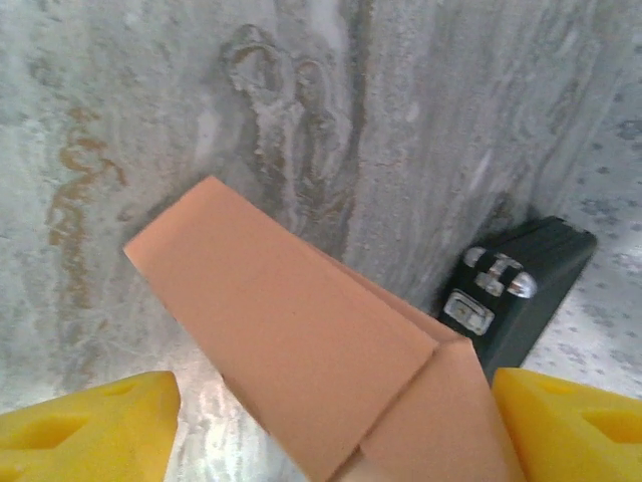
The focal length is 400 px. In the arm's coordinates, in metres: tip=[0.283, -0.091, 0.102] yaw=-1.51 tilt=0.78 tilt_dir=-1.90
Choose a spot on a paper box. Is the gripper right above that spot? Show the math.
Paper box: at (366, 389)
Where the gripper would land: (331, 389)
Offset right in the picture ≈ 0.006 m
Offset up in the picture ≈ 0.002 m
Picture right, in the arm's axes = (cos(yaw), sin(yaw)) = (cos(-1.51), sin(-1.51)) = (0.061, -0.998)
Picture up, in the arm's axes = (-sin(yaw), cos(yaw)) = (0.998, 0.061)
Move = offset right × picture right + offset up × picture up = 0.006 × (0.061, -0.998) + 0.002 × (0.998, 0.061) = (0.002, -0.006) m
Goal = tip + move = (0.283, -0.091) + (0.002, -0.006) = (0.285, -0.097) m
Distance to move = √(0.002² + (-0.006)²) = 0.006 m
Lined up (within 0.02 m)? 0.006 < 0.02, so yes
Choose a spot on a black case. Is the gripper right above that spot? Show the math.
Black case: at (509, 285)
Where the gripper would land: (331, 389)
Offset right in the picture ≈ 0.225 m
Offset up in the picture ≈ -0.152 m, ignoring height (the point only appears above the landing spot because of the viewpoint)
Picture right, in the arm's axes = (cos(yaw), sin(yaw)) = (cos(-1.51), sin(-1.51)) = (0.061, -0.998)
Picture up, in the arm's axes = (-sin(yaw), cos(yaw)) = (0.998, 0.061)
Move = offset right × picture right + offset up × picture up = 0.225 × (0.061, -0.998) + (-0.152) × (0.998, 0.061) = (-0.138, -0.234) m
Goal = tip + move = (0.283, -0.091) + (-0.138, -0.234) = (0.145, -0.325) m
Distance to move = √((-0.138)² + (-0.234)²) = 0.272 m
Lined up (within 0.02 m)? 0.272 ≥ 0.02, so no
